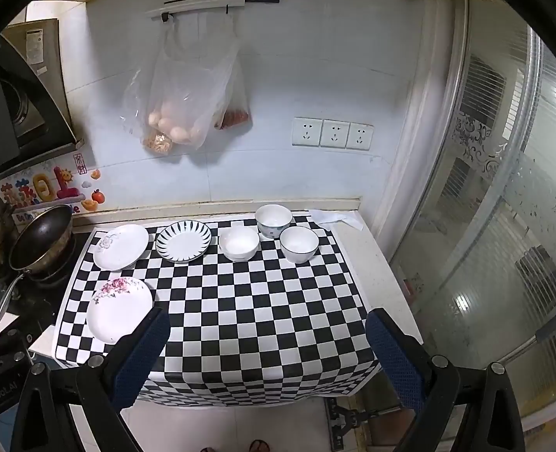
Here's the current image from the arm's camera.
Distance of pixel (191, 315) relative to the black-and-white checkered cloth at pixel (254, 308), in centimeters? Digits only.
14.9
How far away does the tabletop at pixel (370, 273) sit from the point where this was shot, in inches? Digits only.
25.1
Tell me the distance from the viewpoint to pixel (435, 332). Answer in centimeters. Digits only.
54.1
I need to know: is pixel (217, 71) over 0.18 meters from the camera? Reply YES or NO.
YES
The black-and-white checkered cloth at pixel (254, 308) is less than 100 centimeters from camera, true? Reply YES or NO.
YES
